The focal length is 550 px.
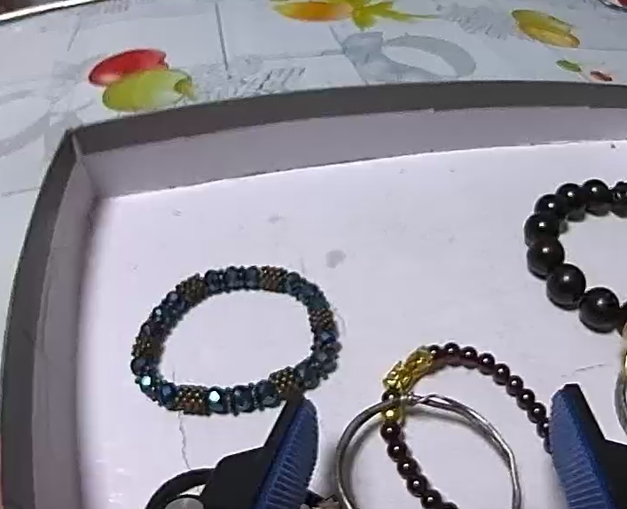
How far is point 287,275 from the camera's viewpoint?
0.611 ft

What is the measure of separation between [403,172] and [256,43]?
0.17 m

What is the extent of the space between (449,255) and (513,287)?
0.03 m

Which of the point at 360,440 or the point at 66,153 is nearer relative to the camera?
the point at 360,440

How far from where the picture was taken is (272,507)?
0.294 ft

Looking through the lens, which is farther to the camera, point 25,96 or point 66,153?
point 25,96

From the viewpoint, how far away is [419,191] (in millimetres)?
229

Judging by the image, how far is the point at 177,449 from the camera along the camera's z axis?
0.469ft

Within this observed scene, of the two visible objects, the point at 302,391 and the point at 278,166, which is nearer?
the point at 302,391

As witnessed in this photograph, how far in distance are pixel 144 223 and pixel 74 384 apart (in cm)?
7.6

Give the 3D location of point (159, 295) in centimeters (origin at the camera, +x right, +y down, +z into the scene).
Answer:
(-5.4, 1.4, 18.5)

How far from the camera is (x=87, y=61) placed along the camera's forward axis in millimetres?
332

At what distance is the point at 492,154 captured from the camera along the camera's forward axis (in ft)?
0.82

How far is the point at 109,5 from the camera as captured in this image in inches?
16.19

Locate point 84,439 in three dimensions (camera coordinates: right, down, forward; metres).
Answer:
(-0.069, 0.052, 0.143)

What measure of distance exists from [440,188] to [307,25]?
0.21 m

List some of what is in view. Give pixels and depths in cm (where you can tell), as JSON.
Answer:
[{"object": "blue beaded bracelet", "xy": [152, 325]}, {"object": "silver bangle", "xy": [347, 446]}, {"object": "dark red bead bracelet", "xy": [419, 480]}, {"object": "black bead bracelet", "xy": [546, 246]}, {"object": "shallow white tray", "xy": [347, 126], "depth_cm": 23.0}]

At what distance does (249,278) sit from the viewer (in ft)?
0.61
